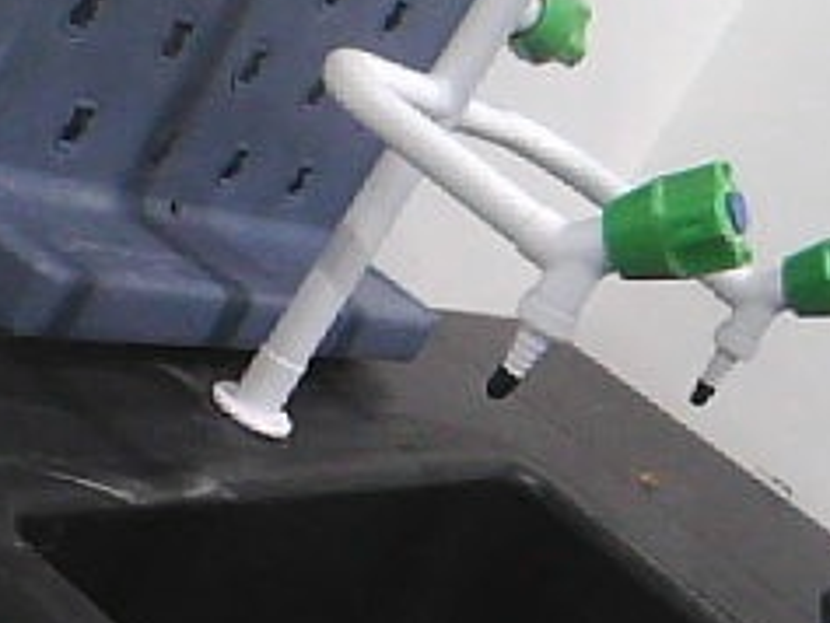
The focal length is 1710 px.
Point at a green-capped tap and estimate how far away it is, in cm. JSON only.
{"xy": [681, 225], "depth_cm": 64.9}
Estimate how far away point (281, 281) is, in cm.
93.6
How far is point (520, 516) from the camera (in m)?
1.049
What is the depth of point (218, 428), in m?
0.832
